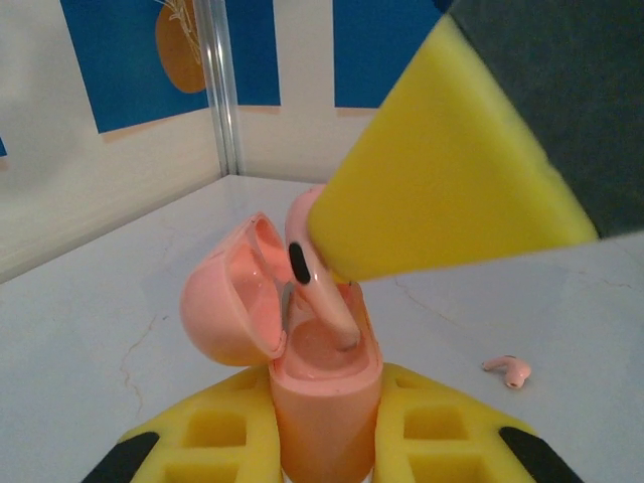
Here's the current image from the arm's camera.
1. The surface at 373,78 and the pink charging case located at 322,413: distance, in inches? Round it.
26in
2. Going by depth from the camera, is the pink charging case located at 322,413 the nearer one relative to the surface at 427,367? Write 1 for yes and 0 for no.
1
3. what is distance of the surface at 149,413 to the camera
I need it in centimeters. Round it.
28cm
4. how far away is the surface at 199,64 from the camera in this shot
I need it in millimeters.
727mm
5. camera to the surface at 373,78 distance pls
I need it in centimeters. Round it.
66cm
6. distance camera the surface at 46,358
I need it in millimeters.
332mm
